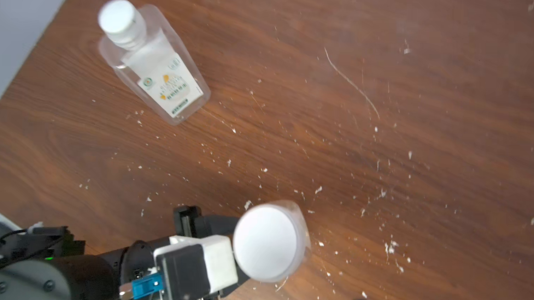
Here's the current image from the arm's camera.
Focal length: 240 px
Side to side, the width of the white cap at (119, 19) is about four centimetres.
